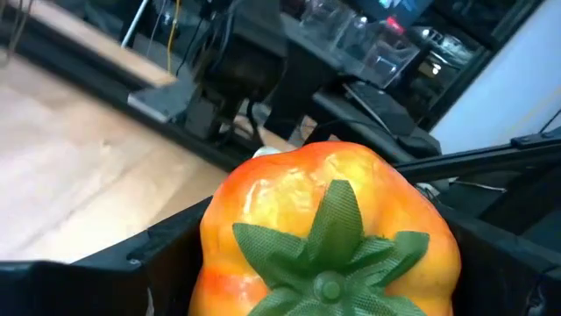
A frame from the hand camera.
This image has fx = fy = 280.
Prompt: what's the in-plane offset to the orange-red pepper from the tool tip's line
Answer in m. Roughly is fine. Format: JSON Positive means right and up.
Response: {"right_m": -0.01, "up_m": 0.02}

